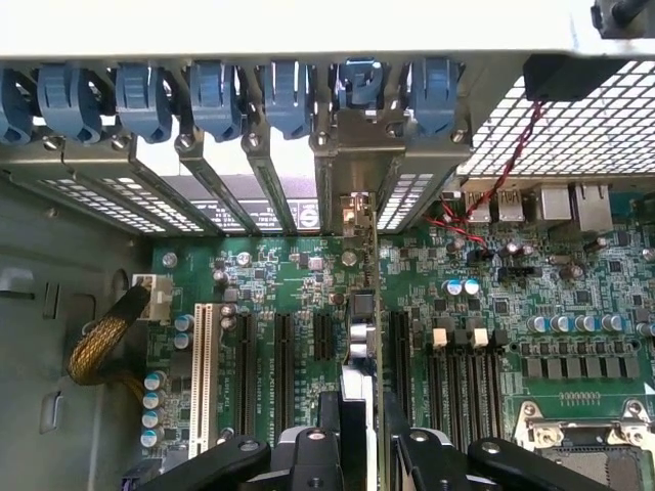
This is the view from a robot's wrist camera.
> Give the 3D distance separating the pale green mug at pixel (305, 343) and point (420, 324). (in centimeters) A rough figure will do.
Not in this picture.
> Could you estimate how far the green motherboard at pixel (298, 281) is from the camera in centimeters? A rough figure will do.
22
